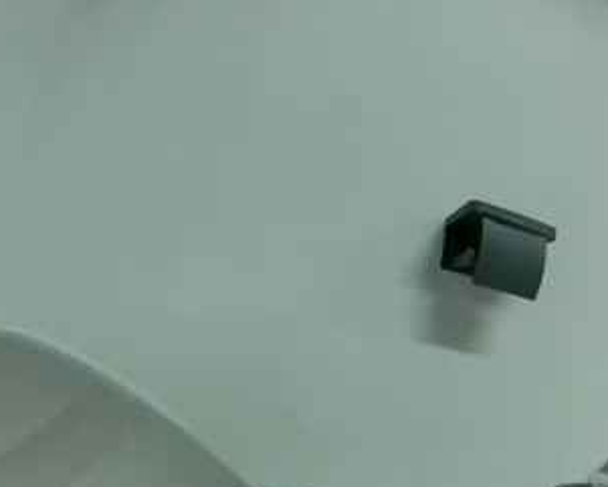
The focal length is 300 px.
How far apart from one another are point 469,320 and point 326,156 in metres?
0.421

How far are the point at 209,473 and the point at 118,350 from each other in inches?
12.83

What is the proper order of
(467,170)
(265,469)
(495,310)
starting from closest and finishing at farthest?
1. (265,469)
2. (495,310)
3. (467,170)

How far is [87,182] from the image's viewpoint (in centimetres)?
64.0

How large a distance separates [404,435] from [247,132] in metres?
0.686

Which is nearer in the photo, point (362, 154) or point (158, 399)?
point (158, 399)

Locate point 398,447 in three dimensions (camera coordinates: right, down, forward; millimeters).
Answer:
(196, 375, 486)

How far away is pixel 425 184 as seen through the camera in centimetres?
62.1

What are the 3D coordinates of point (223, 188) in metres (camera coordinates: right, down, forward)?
(-0.159, -0.114, 0.621)

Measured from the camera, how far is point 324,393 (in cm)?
51.5

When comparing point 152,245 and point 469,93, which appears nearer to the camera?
point 152,245

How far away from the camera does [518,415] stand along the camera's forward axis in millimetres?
501

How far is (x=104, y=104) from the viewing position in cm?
69.8

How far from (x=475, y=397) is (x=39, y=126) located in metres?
1.258

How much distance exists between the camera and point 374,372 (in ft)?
1.725

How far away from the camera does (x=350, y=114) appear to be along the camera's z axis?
26.01 inches

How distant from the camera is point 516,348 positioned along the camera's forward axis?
0.538 m

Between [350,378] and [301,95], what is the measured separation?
23.21 inches

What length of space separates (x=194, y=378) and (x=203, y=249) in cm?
25.8

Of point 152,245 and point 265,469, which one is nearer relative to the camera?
point 265,469

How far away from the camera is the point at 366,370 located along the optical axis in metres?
0.527

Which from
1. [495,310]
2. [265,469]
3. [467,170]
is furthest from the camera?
[467,170]

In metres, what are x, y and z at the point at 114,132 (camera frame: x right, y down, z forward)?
(-0.434, -0.292, 0.672)
